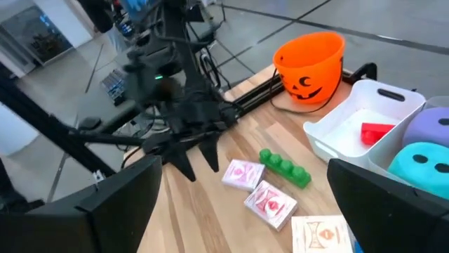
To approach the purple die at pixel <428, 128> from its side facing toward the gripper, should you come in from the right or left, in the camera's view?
left
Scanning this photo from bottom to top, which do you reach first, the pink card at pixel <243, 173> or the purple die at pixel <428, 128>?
the pink card
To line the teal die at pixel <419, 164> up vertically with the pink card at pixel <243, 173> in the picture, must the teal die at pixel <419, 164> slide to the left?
yes
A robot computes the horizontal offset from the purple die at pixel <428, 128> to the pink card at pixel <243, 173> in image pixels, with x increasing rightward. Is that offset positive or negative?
negative
